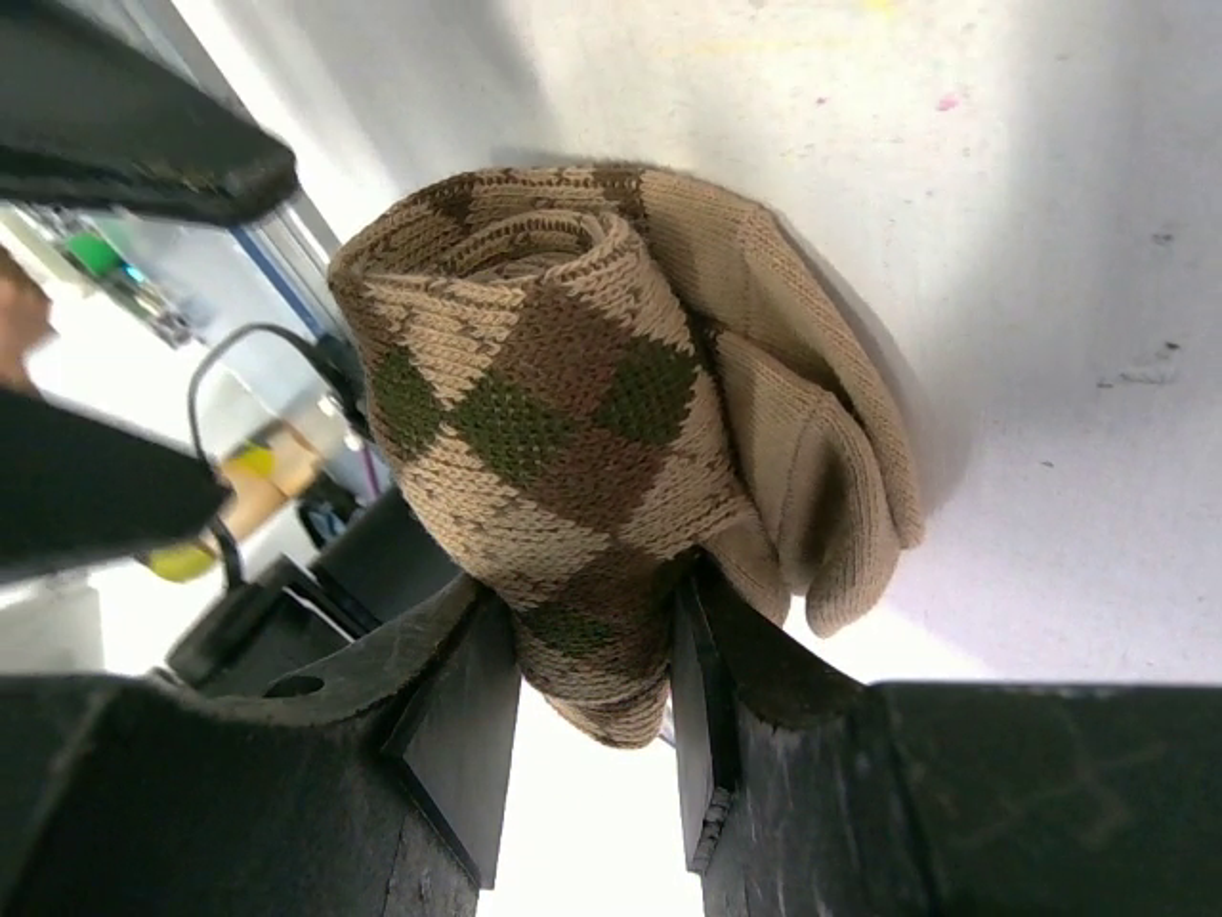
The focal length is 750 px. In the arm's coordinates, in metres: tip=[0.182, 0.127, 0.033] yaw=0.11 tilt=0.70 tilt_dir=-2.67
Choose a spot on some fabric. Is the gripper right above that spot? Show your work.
Fabric: pixel (617, 377)
Spot straight below the gripper: (680, 453)
Error right in the image ≈ 0.004 m
Error up in the image ≈ 0.062 m
Image right, in the arm's axes = (cos(yaw), sin(yaw)) = (cos(0.11), sin(0.11)) = (0.994, 0.110)
Image up, in the arm's axes = (-sin(yaw), cos(yaw)) = (-0.110, 0.994)
Move = error right * image right + error up * image up = 0.004 * (0.994, 0.110) + 0.062 * (-0.110, 0.994) = (-0.003, 0.062) m
Target = tip + move = (0.182, 0.127) + (-0.003, 0.062) = (0.179, 0.189) m
Distance to move = sqrt((-0.003)^2 + 0.062^2) = 0.062 m
Lined up (within 0.02 m)? 0.062 >= 0.02, so no
